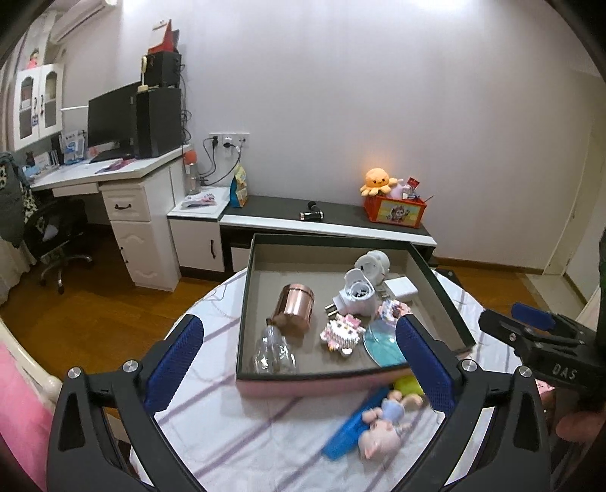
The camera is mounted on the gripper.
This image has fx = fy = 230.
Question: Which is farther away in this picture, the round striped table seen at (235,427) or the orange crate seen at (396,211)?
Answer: the orange crate

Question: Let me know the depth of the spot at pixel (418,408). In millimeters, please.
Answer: around 196 millimeters

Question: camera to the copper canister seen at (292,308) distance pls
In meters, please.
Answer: around 0.259 meters

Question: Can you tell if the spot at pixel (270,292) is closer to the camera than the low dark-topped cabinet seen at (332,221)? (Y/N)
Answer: Y

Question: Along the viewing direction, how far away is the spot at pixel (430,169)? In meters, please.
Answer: around 1.262 meters

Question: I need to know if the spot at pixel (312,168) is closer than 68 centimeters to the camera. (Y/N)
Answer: N

